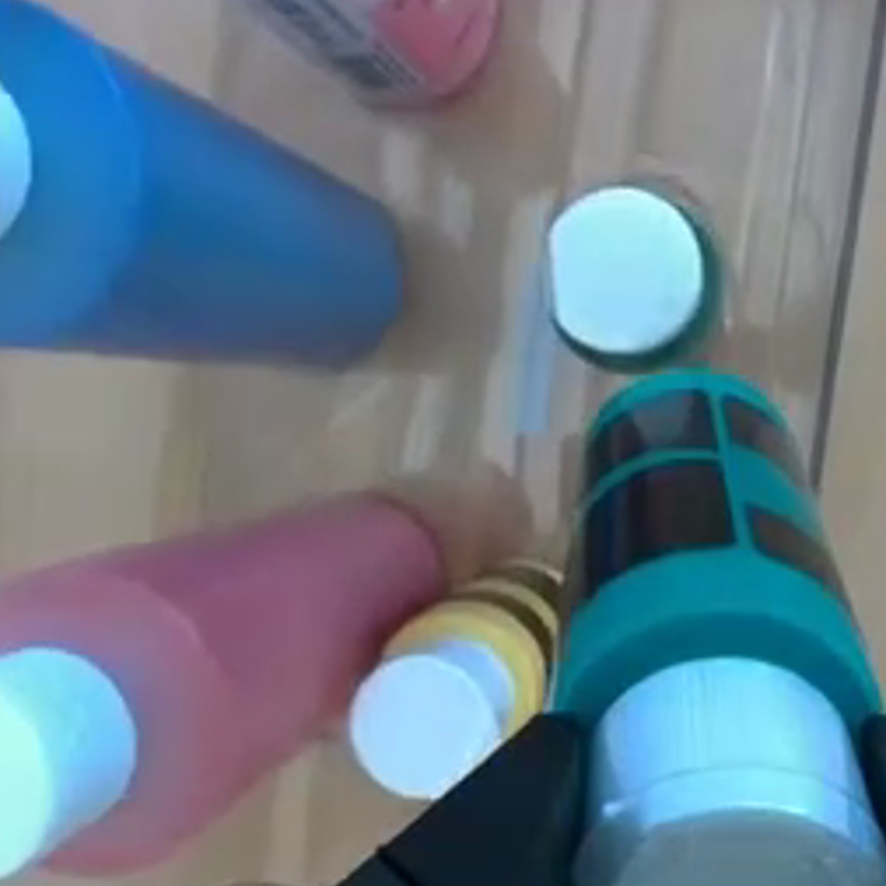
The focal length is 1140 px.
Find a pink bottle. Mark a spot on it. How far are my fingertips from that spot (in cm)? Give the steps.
Where the fingertips would meet: at (714, 766), depth ~ 11.0 cm
Pink bottle: at (152, 663), depth ~ 16.5 cm
Forward = object depth - fingertip depth = 16.5 - 11.0 = 5.5 cm
Right of the fingertips ~ -7.7 cm
Down from the fingertips ~ -0.5 cm
Distance = sqrt(forward**2 + right**2 + down**2) = sqrt(5.5**2 + (-7.7)**2 + (-0.5)**2) = 9.5 cm
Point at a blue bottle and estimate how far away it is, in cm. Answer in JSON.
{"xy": [43, 201], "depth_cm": 15.3}
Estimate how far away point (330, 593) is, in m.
0.217
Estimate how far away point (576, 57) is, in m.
0.281
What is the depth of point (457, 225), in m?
0.290
